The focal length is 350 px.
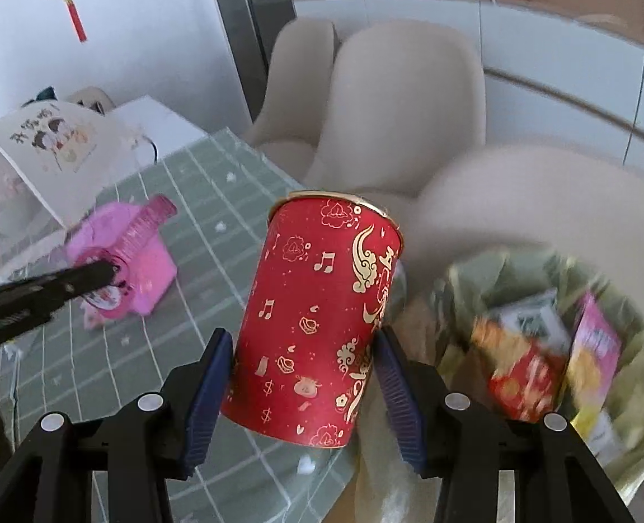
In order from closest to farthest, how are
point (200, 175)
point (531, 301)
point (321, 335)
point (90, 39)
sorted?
point (321, 335), point (531, 301), point (200, 175), point (90, 39)

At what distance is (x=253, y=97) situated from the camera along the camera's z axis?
1.920 meters

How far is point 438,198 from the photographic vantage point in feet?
0.943

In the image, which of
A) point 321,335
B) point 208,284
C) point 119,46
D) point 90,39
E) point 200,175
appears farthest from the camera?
point 119,46

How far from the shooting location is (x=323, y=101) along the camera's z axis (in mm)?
939

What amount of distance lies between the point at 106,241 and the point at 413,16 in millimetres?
941

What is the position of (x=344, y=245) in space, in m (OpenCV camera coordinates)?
(0.007, -0.005, 0.112)

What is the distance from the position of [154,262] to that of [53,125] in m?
0.519

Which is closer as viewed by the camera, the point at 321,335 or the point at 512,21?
the point at 321,335

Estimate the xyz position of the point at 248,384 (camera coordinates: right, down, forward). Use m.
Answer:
(-0.024, 0.041, 0.107)

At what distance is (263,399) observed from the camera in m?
0.104

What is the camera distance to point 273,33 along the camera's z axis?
1373 mm

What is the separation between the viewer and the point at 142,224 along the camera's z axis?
224 millimetres

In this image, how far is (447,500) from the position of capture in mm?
50

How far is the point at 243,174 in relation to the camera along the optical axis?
0.479 metres

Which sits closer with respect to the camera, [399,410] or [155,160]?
[399,410]

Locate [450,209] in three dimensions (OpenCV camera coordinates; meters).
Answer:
(0.111, -0.044, 0.284)

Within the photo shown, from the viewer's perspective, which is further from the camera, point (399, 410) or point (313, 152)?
point (313, 152)

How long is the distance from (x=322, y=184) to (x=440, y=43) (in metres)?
0.492

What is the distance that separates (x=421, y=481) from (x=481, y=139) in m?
0.712

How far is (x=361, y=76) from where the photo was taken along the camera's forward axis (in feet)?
2.493

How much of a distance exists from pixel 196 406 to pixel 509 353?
0.656ft

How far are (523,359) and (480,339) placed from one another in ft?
0.115
